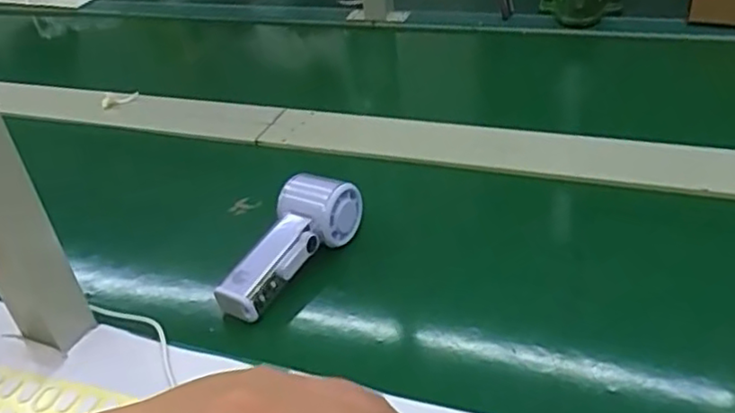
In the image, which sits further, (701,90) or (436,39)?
(436,39)

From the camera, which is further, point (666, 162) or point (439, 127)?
point (439, 127)

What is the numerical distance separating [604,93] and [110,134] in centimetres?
74.9

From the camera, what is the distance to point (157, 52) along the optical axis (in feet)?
4.72

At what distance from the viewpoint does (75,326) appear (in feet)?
1.72

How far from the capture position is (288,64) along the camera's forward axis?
1.48 metres

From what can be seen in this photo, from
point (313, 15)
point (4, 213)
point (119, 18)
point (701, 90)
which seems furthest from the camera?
point (119, 18)

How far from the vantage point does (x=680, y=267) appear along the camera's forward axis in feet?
2.37

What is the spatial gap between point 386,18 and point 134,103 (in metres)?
0.44

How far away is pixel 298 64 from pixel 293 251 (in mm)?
983

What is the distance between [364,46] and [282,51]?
8.14 inches

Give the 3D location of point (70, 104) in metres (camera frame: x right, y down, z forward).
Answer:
(-0.410, -0.141, 0.913)

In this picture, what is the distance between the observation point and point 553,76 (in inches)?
42.83

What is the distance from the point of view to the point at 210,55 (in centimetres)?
145.0

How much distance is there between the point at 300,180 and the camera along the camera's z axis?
1.966 feet

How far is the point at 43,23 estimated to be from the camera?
1.40m

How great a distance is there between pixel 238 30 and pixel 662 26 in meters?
0.82

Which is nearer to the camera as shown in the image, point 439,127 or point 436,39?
point 439,127

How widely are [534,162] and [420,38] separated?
46.8cm

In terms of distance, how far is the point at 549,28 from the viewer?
102.3cm

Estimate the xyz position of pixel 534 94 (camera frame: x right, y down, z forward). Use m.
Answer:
(0.285, -0.191, 1.129)

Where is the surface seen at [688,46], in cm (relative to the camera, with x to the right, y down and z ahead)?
(46.3, -23.1, 95.2)

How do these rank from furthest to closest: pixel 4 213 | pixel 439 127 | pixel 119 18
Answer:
1. pixel 119 18
2. pixel 439 127
3. pixel 4 213
